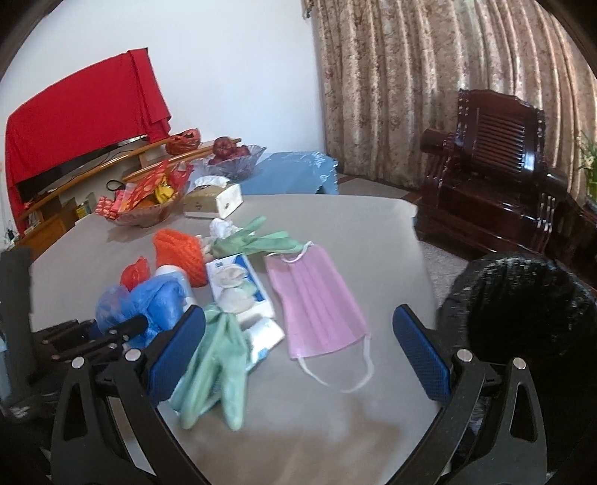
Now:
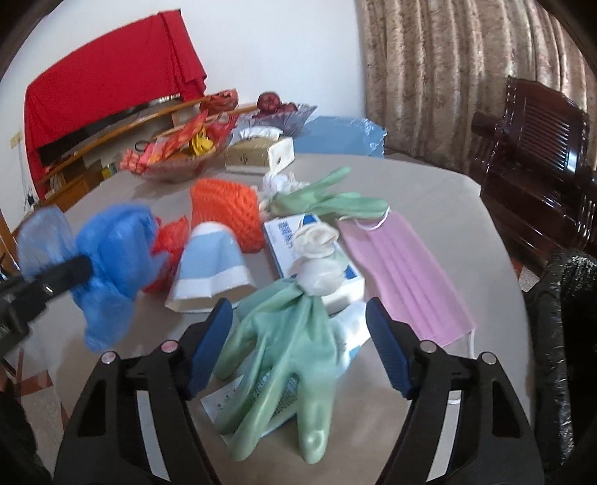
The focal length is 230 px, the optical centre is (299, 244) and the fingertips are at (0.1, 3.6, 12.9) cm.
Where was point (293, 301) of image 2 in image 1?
[216, 317]
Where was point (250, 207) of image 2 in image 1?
[195, 252]
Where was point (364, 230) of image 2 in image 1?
[287, 262]
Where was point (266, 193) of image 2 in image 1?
[211, 238]
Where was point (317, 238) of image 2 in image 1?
[231, 274]
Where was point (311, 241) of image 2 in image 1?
[227, 277]
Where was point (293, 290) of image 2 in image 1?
[215, 310]
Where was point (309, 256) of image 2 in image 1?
[224, 286]
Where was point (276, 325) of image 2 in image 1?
[207, 334]
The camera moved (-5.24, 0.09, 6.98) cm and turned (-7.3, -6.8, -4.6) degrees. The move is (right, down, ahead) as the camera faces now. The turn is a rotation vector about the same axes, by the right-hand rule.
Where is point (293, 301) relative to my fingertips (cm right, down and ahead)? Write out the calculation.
Match in image 1: (216, 317)
Lens distortion: too large to triangulate
Depth by eye ≈ 13.8 cm
Right of the camera = (x - centre x) · depth / focal length = (293 - 299) · 13.8 / 230 = -0.4 cm
Down from the camera = (y - centre y) · depth / focal length = (301 - 244) · 13.8 / 230 = 3.4 cm
From the fingertips = (right, down, depth) - fingertips = (-0.4, 3.4, 13.8) - (0.1, 3.6, 12.9) = (-0.5, -0.2, 0.9) cm
Is that point where the fingertips would close? maybe
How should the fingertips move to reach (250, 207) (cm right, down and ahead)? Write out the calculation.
Match in image 1: (195, 252)
Lens distortion: too large to triangulate
Depth by eye ≈ 21.4 cm
Right of the camera ≈ -4.7 cm
Down from the camera ≈ -3.5 cm
From the fingertips = (right, down, depth) - fingertips = (-4.7, -3.5, 21.4) - (0.1, 3.6, 12.9) = (-4.8, -7.1, 8.5) cm
Is that point where the fingertips would close? no
